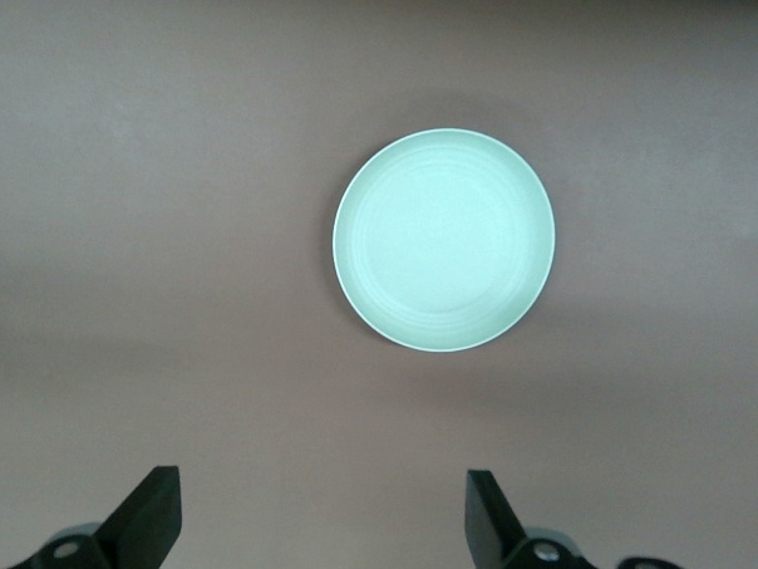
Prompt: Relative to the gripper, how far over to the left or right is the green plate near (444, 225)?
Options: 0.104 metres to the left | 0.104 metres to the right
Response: 0.104 metres to the right

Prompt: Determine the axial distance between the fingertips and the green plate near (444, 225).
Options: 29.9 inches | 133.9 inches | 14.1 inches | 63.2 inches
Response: 14.1 inches

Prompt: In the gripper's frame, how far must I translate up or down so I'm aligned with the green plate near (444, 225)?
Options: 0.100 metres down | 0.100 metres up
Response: 0.100 metres up

